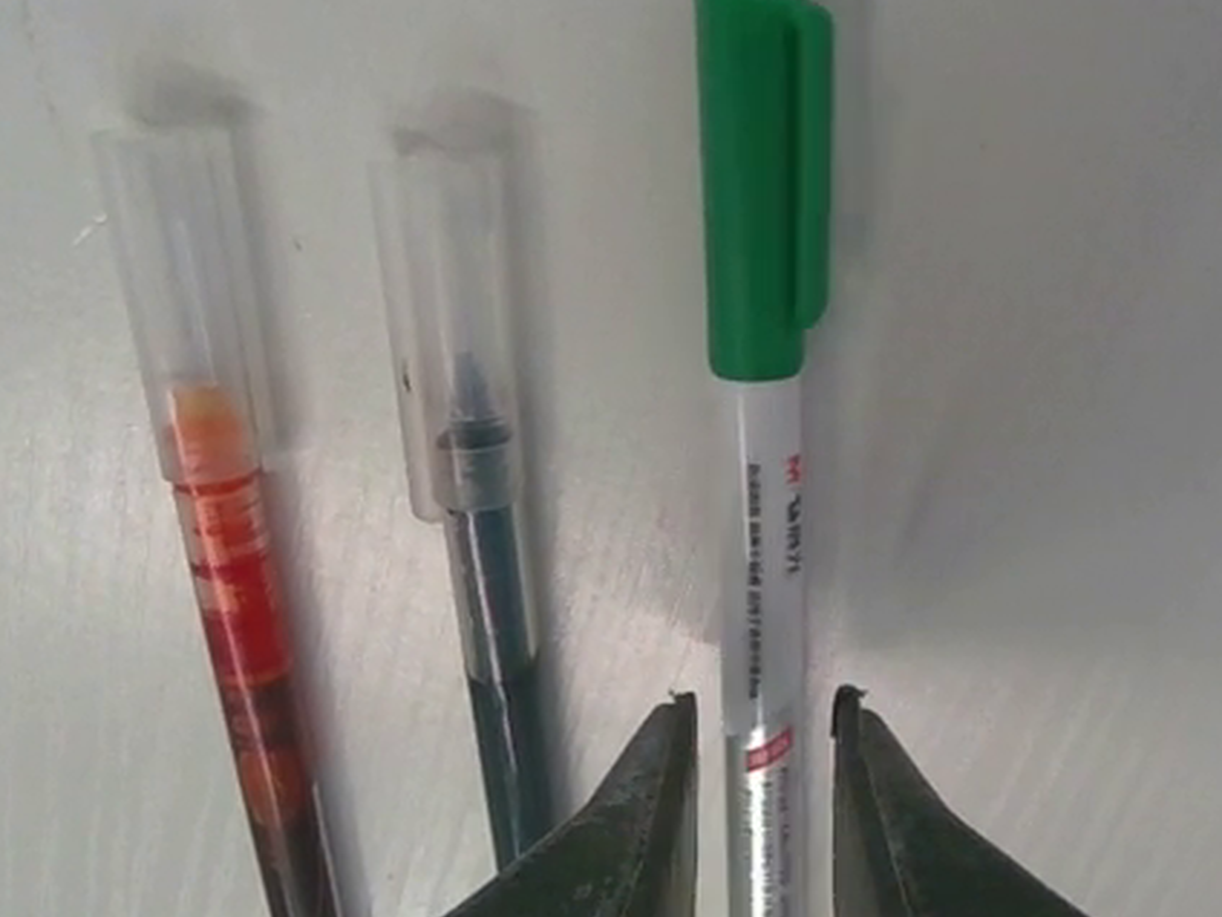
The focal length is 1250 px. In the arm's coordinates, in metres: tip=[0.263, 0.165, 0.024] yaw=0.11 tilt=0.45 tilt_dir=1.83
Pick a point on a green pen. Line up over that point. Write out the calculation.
Green pen: at (759, 21)
Going straight down, the gripper lands at: (774, 686)
Gap right in the picture ≈ -0.002 m
Gap up in the picture ≈ 0.077 m
Picture right, in the arm's axes = (cos(yaw), sin(yaw)) = (cos(0.11), sin(0.11)) = (0.994, 0.110)
Picture up, in the arm's axes = (-sin(yaw), cos(yaw)) = (-0.110, 0.994)
Move = gap right × picture right + gap up × picture up = -0.002 × (0.994, 0.110) + 0.077 × (-0.110, 0.994) = (-0.010, 0.076) m
Goal = tip + move = (0.263, 0.165) + (-0.010, 0.076) = (0.253, 0.241) m
Length of the move = √((-0.010)² + 0.076²) = 0.077 m
Lined up before the move (within 0.02 m)? 0.077 ≥ 0.02, so no
